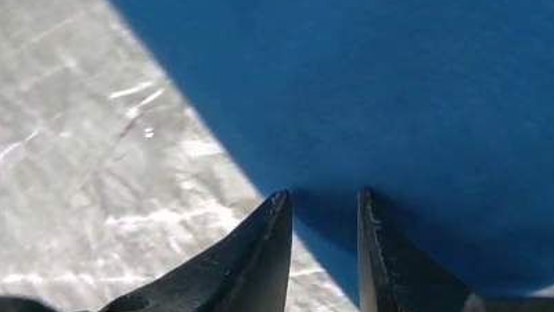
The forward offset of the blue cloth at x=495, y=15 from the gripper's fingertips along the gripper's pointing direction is one centimetre.
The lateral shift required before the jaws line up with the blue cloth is four centimetres right.
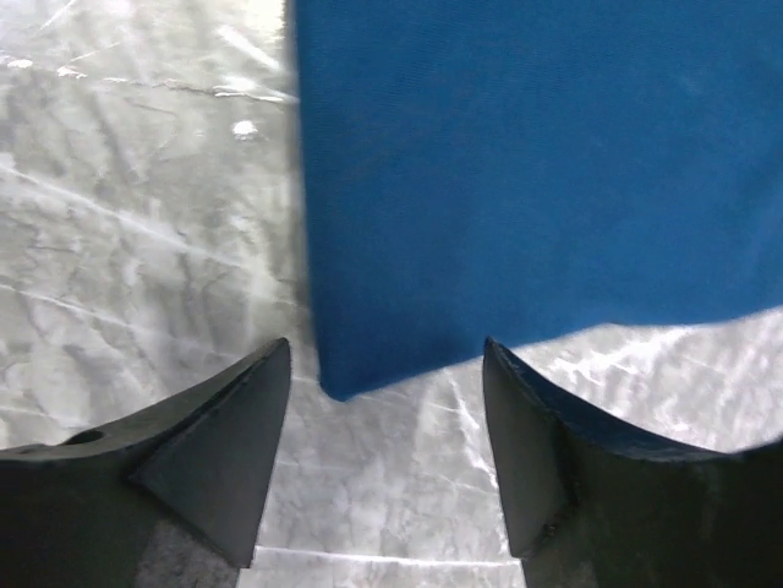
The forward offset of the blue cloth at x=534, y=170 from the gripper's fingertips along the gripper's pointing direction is five centimetres.
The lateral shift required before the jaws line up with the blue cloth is five centimetres right.
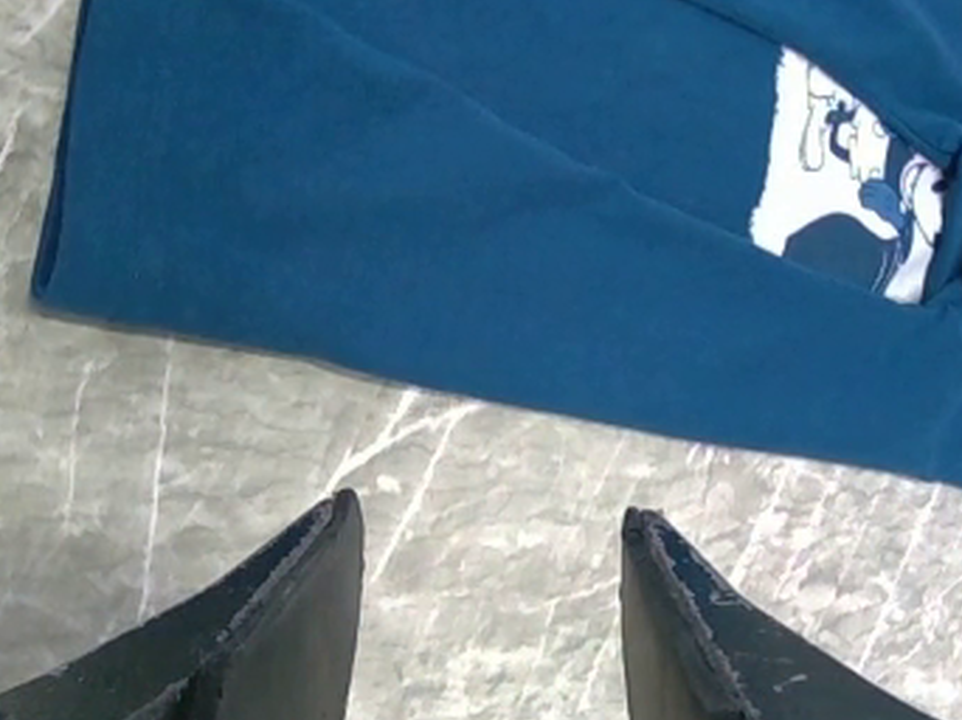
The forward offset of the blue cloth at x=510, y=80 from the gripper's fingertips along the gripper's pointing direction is twenty-three centimetres.
